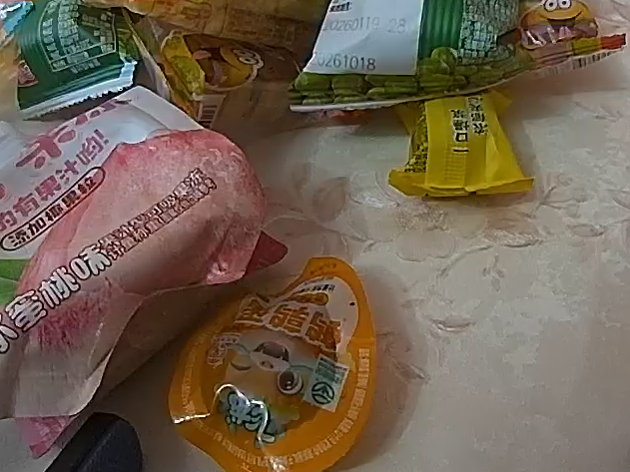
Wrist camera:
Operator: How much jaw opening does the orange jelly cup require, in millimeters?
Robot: 39
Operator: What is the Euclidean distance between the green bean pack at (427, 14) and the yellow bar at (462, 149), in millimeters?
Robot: 31
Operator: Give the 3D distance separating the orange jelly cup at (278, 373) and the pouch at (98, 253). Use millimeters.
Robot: 38
